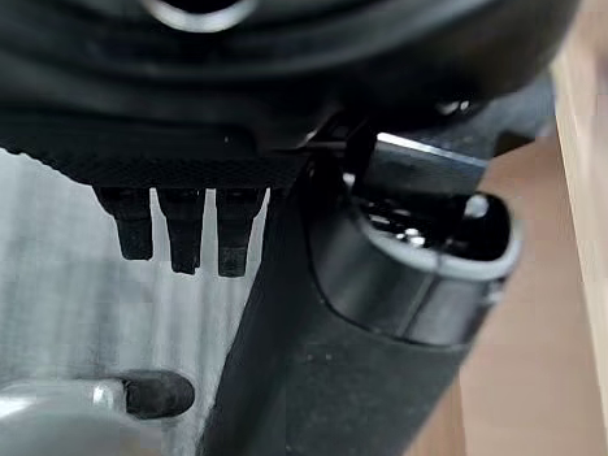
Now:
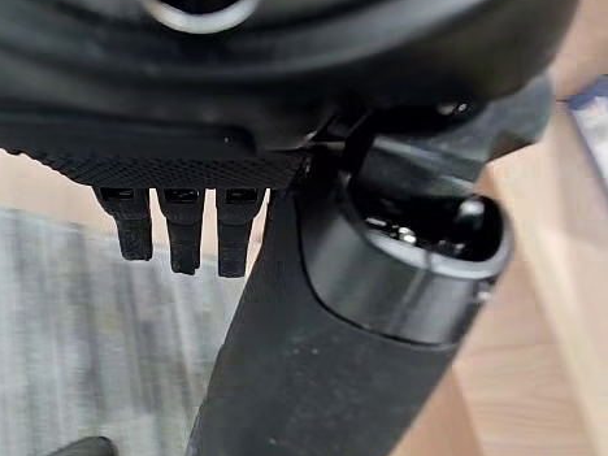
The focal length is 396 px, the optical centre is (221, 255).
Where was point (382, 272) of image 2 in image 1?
on the gripper
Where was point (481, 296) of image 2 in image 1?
on the gripper
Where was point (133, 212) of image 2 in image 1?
on the gripper
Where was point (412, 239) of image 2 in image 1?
on the gripper
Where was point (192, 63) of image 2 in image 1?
on the gripper
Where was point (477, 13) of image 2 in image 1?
on the gripper
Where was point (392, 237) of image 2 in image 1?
on the gripper
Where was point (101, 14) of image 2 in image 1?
on the gripper
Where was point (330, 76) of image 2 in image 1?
on the gripper
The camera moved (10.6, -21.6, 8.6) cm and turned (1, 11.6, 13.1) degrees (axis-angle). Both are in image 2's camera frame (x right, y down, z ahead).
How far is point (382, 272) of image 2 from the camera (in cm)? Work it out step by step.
In image 1: it moves with the camera, so can't triangulate
Depth by eye: about 5.8 cm
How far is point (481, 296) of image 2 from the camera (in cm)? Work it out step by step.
In image 1: it moves with the camera, so can't triangulate
Depth by eye: about 5.8 cm
